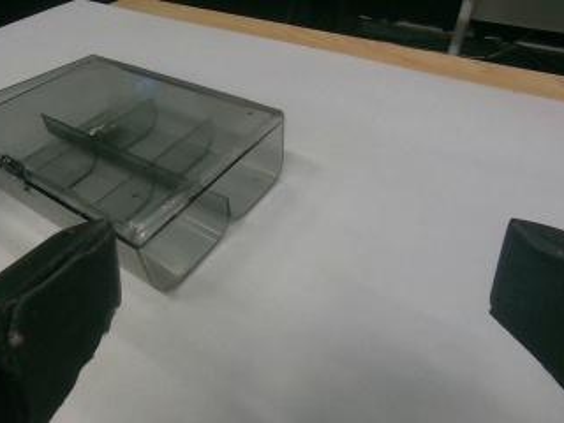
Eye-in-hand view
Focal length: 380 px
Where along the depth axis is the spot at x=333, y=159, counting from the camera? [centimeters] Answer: The spot at x=333, y=159 sits about 27.9 centimeters away.
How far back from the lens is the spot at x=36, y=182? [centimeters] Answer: Somewhere near 19.7 centimeters.
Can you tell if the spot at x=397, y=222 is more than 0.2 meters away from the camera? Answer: Yes
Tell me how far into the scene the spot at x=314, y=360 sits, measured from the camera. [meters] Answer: Maybe 0.176 meters.
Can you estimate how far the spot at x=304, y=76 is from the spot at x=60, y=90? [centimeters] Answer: Somewhere around 21.2 centimeters.
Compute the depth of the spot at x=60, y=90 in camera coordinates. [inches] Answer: I'd estimate 11.3 inches.
